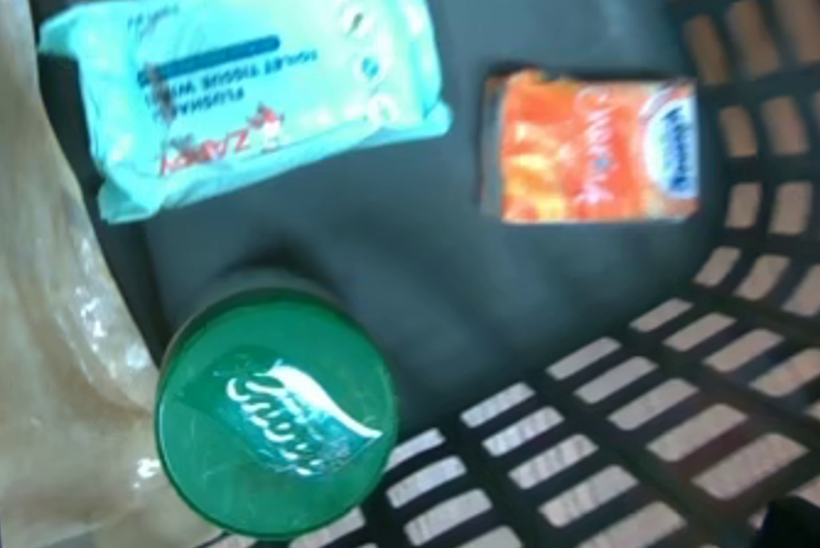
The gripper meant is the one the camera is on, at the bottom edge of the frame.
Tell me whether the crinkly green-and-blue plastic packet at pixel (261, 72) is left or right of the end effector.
I'd say left.

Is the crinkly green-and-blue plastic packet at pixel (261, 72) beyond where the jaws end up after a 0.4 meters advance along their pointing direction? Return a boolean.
False

